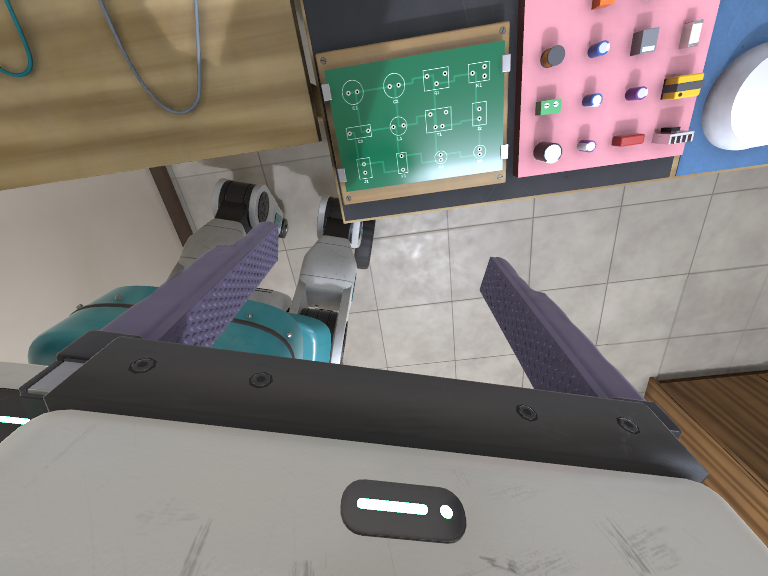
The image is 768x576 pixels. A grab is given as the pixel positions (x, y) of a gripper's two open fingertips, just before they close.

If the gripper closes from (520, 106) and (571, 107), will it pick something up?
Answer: Yes

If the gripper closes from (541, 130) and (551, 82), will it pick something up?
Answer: Yes

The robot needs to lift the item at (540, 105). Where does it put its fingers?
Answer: [[544, 124], [546, 89]]

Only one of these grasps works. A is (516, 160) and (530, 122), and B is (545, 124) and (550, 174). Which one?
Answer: B

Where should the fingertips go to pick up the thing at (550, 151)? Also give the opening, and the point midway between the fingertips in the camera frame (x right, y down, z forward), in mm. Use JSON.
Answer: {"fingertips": [[536, 169], [550, 132]], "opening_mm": 43, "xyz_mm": [194, -166, 406]}

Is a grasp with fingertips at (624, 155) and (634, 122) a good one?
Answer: Yes

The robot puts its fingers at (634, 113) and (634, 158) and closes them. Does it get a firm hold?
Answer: Yes

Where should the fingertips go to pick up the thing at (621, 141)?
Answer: [[621, 154], [626, 124]]

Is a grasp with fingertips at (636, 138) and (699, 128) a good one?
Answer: Yes

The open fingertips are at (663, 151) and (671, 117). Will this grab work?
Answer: Yes

